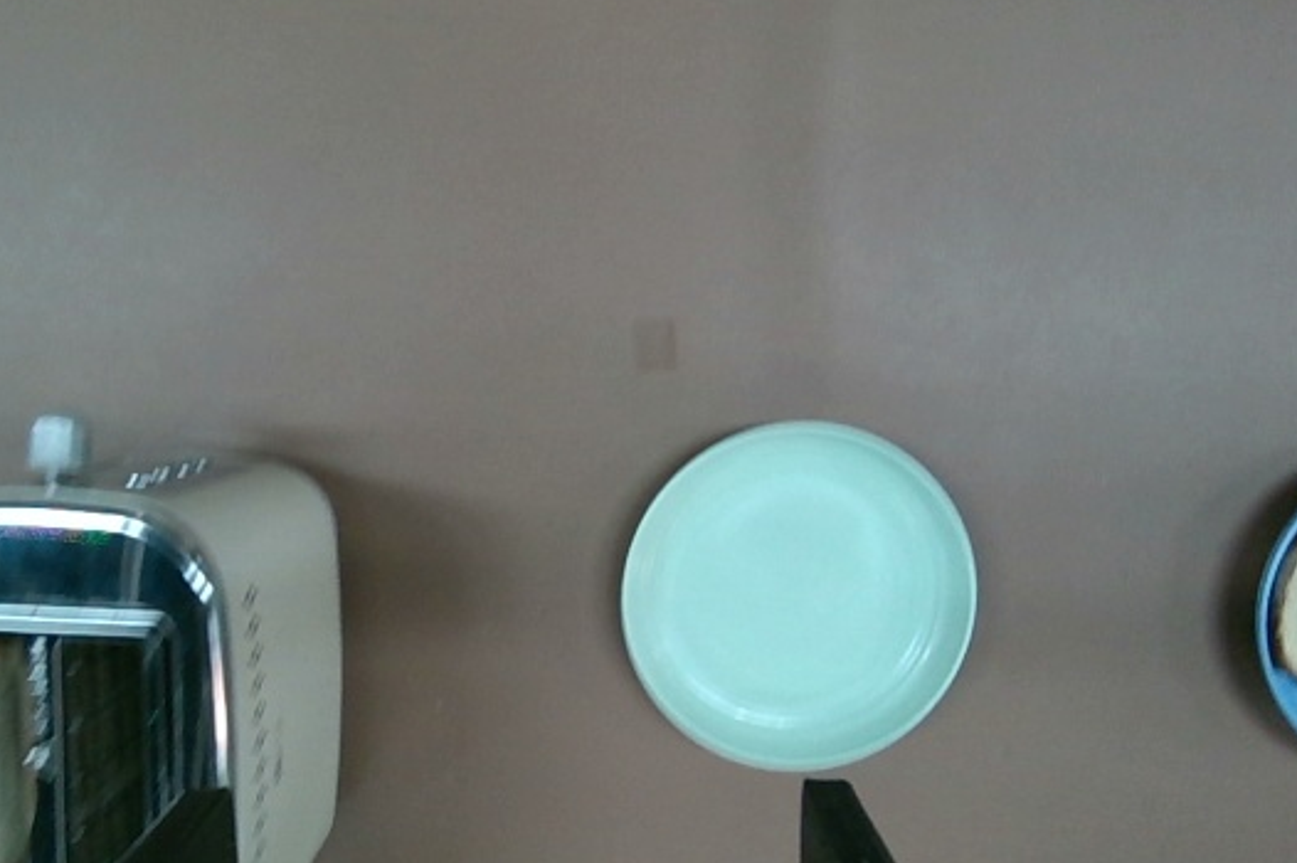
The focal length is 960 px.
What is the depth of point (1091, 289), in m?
0.542
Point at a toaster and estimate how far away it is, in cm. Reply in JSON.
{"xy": [163, 588], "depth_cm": 38.2}
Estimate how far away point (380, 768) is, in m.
0.579
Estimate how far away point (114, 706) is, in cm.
43.2
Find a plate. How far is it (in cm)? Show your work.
Position in the image: (800, 583)
Opposite edges: (622, 596), (975, 596)
Size in pixels = 975 - 622 = 353 px
True size ~ 20.0 cm
Depth = focal length * true size / size in pixels = 960 * 20.0 / 353 = 54.4 cm
